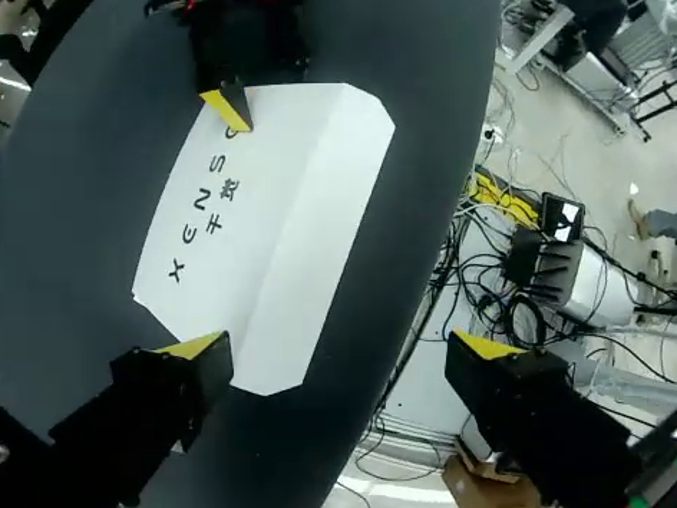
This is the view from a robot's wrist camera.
(1) From the camera, how far is the surface at x=264, y=62?
Solution: 10.4 in
(2) Depth ordering question: the surface at x=235, y=429 in front of the surface at x=550, y=333 relative to the camera? Yes or no?
Solution: yes
(3) Would the surface at x=147, y=184 be farther from the viewpoint than the surface at x=306, y=319? Yes or no?
Solution: yes
